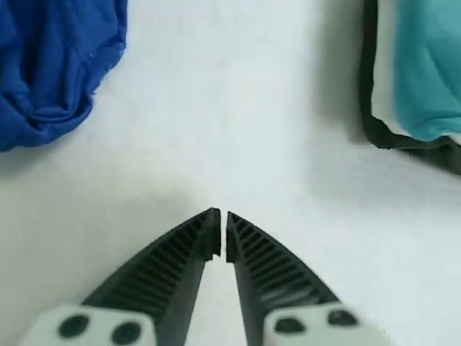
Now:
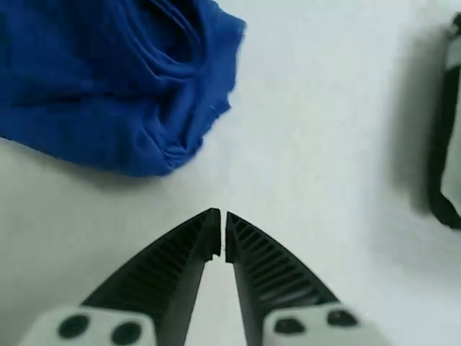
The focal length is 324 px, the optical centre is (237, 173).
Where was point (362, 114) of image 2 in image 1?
[280, 46]
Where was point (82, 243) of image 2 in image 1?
out of view
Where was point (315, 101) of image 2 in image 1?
[226, 38]
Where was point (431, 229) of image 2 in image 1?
[371, 158]
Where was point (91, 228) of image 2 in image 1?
out of view
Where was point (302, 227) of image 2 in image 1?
[229, 178]
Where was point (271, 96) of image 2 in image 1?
[173, 37]
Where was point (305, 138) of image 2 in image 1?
[219, 79]
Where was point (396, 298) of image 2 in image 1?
[344, 237]
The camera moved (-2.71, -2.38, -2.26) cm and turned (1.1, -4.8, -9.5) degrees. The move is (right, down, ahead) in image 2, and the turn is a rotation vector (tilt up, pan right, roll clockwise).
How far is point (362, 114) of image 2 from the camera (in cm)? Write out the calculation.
Match in image 1: (280, 46)
Lens distortion: small
Without the rotation = (280, 46) rotated by (-1.1, 4.8, 9.5) degrees = (328, 62)
Disparity in y = 62 - 114 = -52 px
Pixels from centre = 62 - 173 = -111 px
Depth = (focal length * move down - pixels from centre * move ahead) / disparity = (324 * (-2.38) - (-111) * (-2.26)) / (-52) = (-771.12 - 250.86) / (-52) = -1021.98 / (-52) = 19.7 cm
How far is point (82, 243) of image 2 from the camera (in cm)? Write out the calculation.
Match in image 1: out of view, so can't triangulate
Estimated depth ~ 15.9 cm
